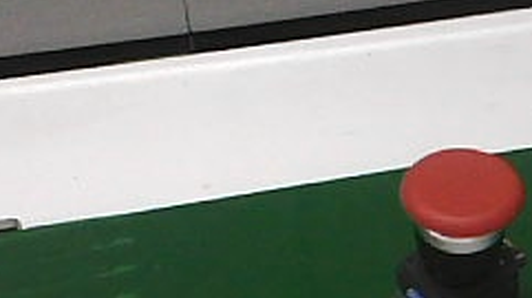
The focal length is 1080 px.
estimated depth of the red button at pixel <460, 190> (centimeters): 33
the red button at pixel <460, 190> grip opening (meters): 0.04
